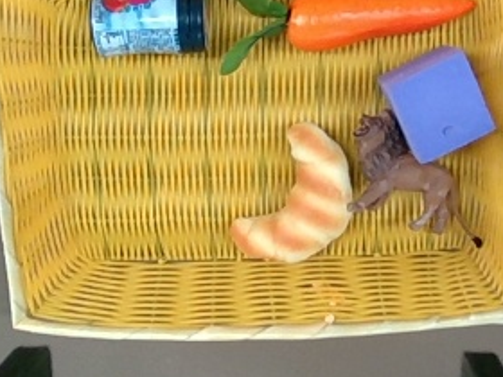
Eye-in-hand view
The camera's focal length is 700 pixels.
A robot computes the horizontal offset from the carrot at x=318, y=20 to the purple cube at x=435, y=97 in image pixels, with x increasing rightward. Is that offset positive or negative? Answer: positive
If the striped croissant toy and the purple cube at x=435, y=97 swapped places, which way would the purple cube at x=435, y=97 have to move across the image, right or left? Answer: left
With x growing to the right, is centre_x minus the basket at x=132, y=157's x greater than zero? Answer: yes
